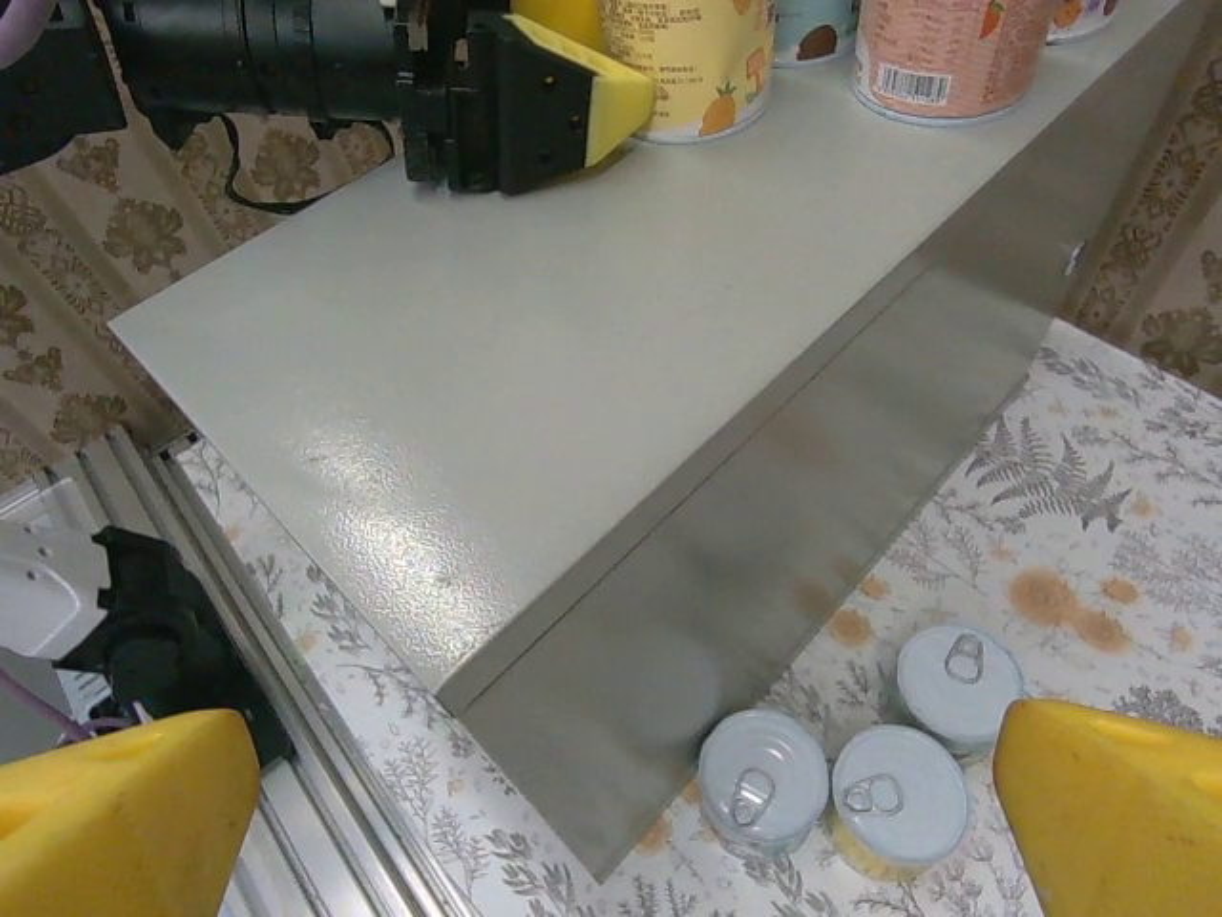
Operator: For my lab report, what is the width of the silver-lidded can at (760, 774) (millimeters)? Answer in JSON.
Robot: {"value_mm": 73}
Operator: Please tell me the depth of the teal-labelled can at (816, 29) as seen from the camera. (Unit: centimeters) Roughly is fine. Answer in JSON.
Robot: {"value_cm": 33}
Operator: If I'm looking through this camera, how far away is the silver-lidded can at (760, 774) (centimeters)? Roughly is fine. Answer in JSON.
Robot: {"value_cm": 43}
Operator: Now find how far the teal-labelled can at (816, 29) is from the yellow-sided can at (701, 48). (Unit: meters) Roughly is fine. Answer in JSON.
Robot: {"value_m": 0.08}
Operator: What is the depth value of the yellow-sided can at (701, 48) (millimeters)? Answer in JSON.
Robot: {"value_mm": 286}
